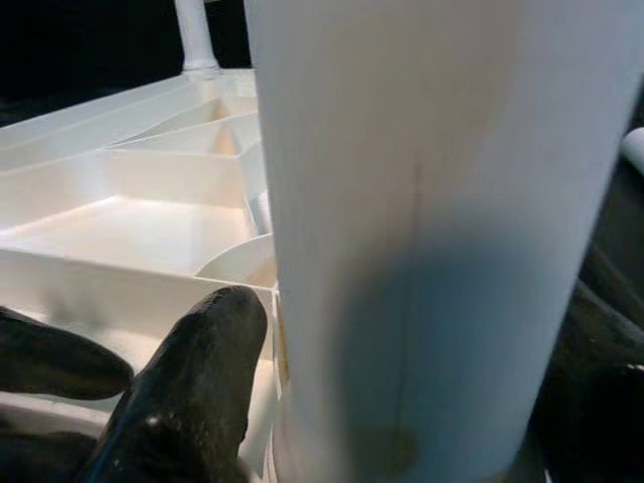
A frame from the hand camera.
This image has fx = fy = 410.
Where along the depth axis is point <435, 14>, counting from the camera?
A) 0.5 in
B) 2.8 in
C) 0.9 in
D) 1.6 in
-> D
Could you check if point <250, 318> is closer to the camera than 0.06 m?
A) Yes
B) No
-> B
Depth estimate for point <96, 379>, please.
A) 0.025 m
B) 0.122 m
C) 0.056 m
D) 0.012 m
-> B
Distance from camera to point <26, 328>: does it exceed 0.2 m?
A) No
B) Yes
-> A
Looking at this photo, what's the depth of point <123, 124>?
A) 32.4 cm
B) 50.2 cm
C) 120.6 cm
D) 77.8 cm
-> A
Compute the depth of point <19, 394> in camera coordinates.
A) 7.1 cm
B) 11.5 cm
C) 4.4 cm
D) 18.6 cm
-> B
